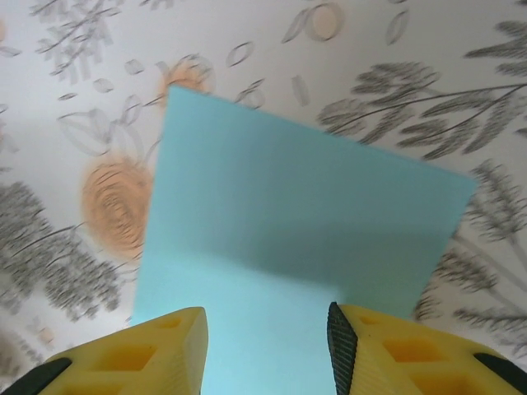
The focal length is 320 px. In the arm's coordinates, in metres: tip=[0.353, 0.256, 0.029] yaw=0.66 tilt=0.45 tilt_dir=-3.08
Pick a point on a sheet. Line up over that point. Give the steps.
Sheet: at (305, 214)
Spot straight below the gripper: (286, 294)
Offset right in the picture ≈ 0.006 m
Offset up in the picture ≈ 0.028 m
Picture right, in the arm's axes = (cos(yaw), sin(yaw)) = (cos(0.66), sin(0.66)) = (0.790, 0.613)
Picture up, in the arm's axes = (-sin(yaw), cos(yaw)) = (-0.613, 0.790)
Move = offset right × picture right + offset up × picture up = 0.006 × (0.790, 0.613) + 0.028 × (-0.613, 0.790) = (-0.012, 0.026) m
Goal = tip + move = (0.353, 0.256) + (-0.012, 0.026) = (0.341, 0.282) m
Length of the move = √((-0.012)² + 0.026²) = 0.029 m
Lined up to begin with (within 0.02 m)? 0.029 ≥ 0.02, so no
